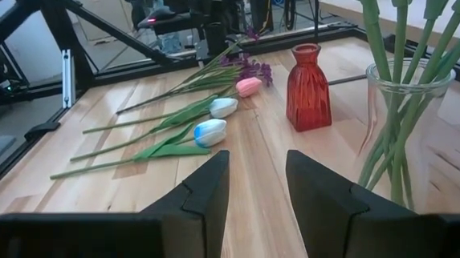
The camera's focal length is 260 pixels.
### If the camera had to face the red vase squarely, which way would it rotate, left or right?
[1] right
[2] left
[1]

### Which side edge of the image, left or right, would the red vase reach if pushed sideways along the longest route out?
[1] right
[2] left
[2]

